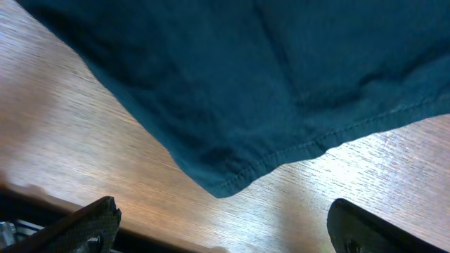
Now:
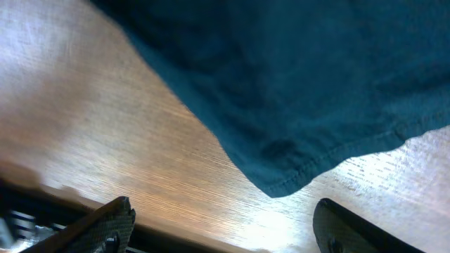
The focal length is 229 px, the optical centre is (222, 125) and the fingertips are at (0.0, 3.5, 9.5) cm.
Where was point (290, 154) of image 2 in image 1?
[228, 159]
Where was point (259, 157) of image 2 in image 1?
[199, 162]
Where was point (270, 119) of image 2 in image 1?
[208, 128]
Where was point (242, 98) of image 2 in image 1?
[181, 110]
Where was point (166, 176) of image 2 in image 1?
[123, 177]
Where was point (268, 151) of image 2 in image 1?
[207, 157]
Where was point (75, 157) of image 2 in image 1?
[37, 156]
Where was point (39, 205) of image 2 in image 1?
[4, 201]
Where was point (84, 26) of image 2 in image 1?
[39, 39]
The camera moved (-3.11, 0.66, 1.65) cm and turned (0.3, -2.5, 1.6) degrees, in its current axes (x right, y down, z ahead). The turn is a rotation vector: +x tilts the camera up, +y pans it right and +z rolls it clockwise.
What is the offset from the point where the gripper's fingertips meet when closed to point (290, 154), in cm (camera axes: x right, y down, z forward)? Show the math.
Match in image 1: (228, 159)
Lens distortion: small
Without the rotation = (228, 159) rotated by (-0.3, 2.5, -1.6) degrees = (239, 160)
Parallax in x = 239 - 290 = -51 px
Pixels from centre = 239 - 222 = 17 px
Depth = (focal length · move right - pixels from centre · move ahead) / parallax = (229 · (-3.11) - 17 · 1.65) / (-51) = (-712.19 - 28.05) / (-51) = -740.24 / (-51) = 14.5 cm
Right of the camera = (x - centre x) · depth / focal length = (290 - 222) · 14.5 / 229 = 4.3 cm
Down from the camera = (y - centre y) · depth / focal length = (154 - 125) · 14.5 / 229 = 1.8 cm
Offset = (right, down, depth) - fingertips = (4.3, 1.8, 14.5) - (0.0, 3.5, 9.5) = (4.3, -1.7, 5.0) cm
Would the fingertips close on that exact spot? no
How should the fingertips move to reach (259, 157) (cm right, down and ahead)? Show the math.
Match in image 1: (199, 162)
Lens distortion: small
Without the rotation = (199, 162) rotated by (-0.3, 2.5, -1.6) degrees = (210, 164)
Parallax in x = 210 - 259 = -49 px
Pixels from centre = 210 - 222 = -12 px
Depth = (focal length · move right - pixels from centre · move ahead) / parallax = (229 · (-3.11) - (-12) · 1.65) / (-49) = (-712.19 - (-19.8)) / (-49) = -692.39 / (-49) = 14.1 cm
Right of the camera = (x - centre x) · depth / focal length = (259 - 222) · 14.1 / 229 = 2.3 cm
Down from the camera = (y - centre y) · depth / focal length = (157 - 125) · 14.1 / 229 = 2.0 cm
Offset = (right, down, depth) - fingertips = (2.3, 2.0, 14.1) - (0.0, 3.5, 9.5) = (2.3, -1.5, 4.6) cm
Would the fingertips close on that exact spot? no
